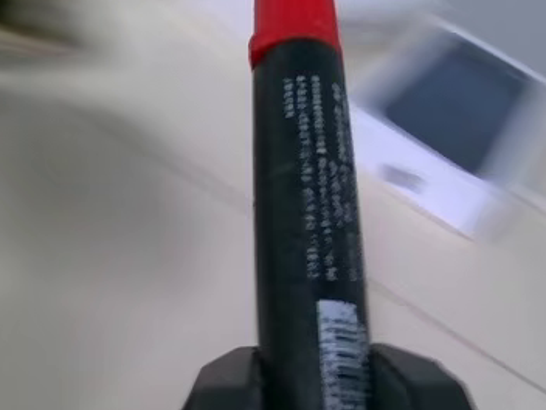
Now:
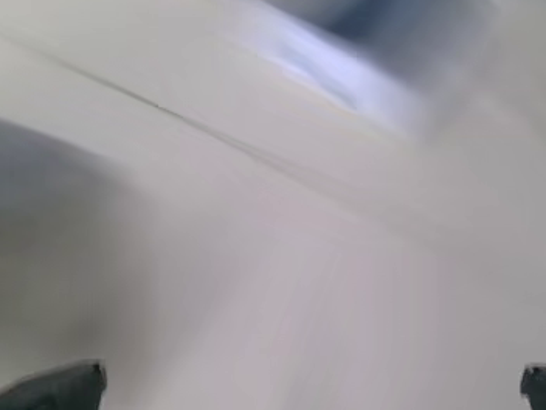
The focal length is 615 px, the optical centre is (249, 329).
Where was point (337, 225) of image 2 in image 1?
hidden
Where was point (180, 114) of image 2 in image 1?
hidden
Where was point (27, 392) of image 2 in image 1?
on the gripper
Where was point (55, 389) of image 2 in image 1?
on the gripper
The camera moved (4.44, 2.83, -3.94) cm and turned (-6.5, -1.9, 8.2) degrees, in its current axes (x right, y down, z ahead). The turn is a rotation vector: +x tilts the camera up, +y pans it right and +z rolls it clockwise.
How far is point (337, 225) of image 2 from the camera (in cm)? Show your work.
Same point in image 1: hidden, so can't triangulate
Depth ≈ 27.8 cm
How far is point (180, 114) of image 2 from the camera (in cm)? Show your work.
Same point in image 1: hidden, so can't triangulate
Depth ≈ 30.5 cm
